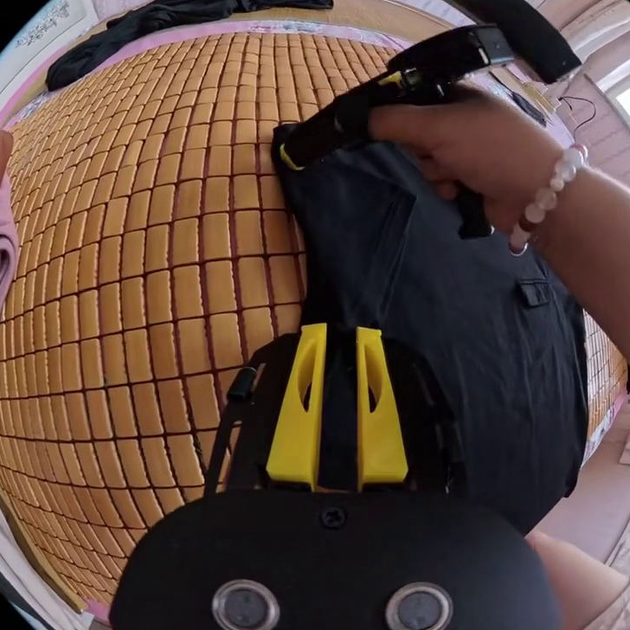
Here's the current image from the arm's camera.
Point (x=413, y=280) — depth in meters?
0.223
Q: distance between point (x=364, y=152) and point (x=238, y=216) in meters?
0.163
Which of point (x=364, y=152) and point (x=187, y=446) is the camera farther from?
point (x=364, y=152)
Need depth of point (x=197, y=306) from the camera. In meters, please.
0.185
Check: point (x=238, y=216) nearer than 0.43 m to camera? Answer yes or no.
Yes
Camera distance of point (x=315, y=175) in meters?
0.213
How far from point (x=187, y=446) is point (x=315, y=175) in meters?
0.262
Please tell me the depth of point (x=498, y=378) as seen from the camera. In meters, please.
0.221
